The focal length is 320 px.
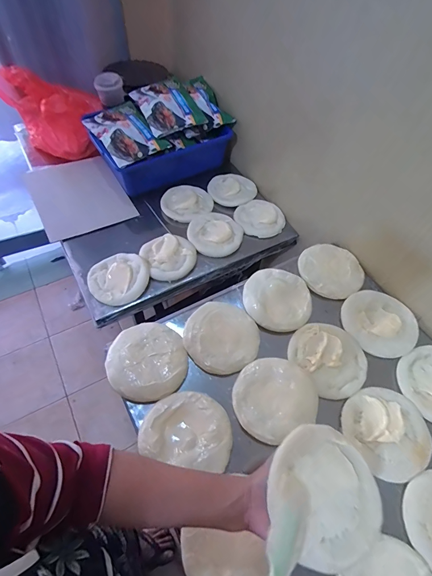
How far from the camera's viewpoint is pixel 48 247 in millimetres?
1790

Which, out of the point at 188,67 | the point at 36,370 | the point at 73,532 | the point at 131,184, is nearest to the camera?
the point at 73,532

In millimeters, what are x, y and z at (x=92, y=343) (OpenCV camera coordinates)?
(-567, 255, 1467)

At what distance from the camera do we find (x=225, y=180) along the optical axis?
1.032 m

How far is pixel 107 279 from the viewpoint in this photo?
0.782 metres

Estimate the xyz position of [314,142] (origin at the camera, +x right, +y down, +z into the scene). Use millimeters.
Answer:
(261, -386, 846)

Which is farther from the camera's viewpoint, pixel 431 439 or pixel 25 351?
pixel 25 351

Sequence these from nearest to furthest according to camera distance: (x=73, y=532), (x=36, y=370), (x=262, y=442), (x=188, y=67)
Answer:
(x=73, y=532) < (x=262, y=442) < (x=188, y=67) < (x=36, y=370)

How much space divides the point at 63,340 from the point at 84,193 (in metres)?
0.679

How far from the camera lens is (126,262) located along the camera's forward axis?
2.641 feet

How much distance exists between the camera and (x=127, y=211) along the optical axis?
1476 millimetres

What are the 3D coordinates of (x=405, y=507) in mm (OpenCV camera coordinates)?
(297, 345, 500)

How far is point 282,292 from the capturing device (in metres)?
0.698

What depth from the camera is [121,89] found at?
1008 mm

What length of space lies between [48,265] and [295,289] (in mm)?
1563

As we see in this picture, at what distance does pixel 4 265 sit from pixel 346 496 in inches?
75.97

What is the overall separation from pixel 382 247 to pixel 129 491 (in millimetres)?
651

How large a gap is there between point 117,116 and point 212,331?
2.333 feet

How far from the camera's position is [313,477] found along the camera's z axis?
0.391 meters

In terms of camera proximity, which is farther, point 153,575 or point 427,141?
point 153,575

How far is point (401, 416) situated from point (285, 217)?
596 millimetres

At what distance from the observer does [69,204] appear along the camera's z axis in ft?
4.411
